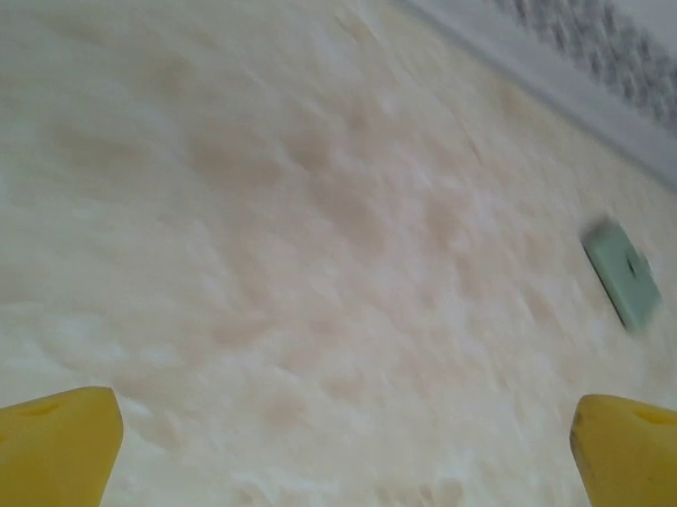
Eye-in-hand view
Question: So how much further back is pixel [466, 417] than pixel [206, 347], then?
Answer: 3.0 inches

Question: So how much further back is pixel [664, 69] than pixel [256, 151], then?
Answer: 6.5 inches

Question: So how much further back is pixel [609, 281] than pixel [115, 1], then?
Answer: 6.4 inches

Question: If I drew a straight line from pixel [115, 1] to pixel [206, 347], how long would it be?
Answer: 9.7 inches

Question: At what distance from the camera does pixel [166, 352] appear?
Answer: 10.6 inches

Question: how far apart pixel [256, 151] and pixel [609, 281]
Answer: 15.3 inches

